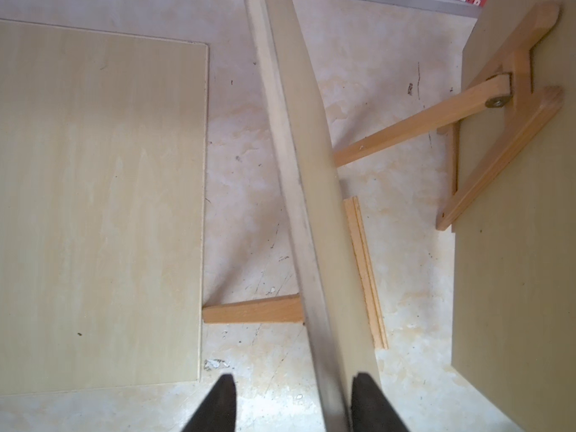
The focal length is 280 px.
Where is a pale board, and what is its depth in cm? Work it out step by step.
Pixel: (72, 271)
Edge pixels: (62, 390), (104, 32)
Size in the image = √((104 - 62)² + (390 - 32)²) = 360 px
Actual size ≈ 44.7 cm
Distance from the camera = focal length · actual size / size in the image = 280 · 44.7 / 360 = 34.8 cm
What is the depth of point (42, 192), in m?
0.362
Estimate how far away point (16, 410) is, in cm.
33.5
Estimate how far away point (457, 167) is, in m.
0.423
